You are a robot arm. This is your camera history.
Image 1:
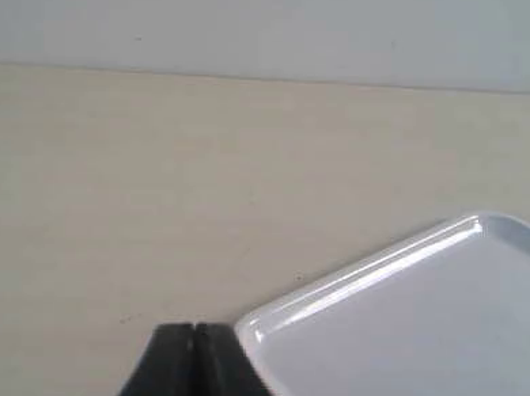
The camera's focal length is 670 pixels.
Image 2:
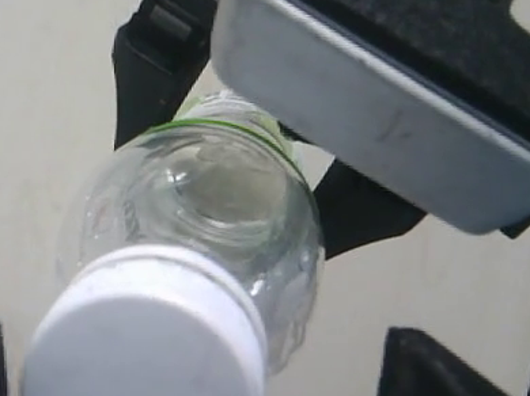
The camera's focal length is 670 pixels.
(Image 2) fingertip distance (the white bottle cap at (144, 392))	0.8 in.
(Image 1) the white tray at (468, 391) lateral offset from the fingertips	Right by 5.7 in.
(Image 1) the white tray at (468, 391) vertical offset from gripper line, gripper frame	Down by 5.9 in.
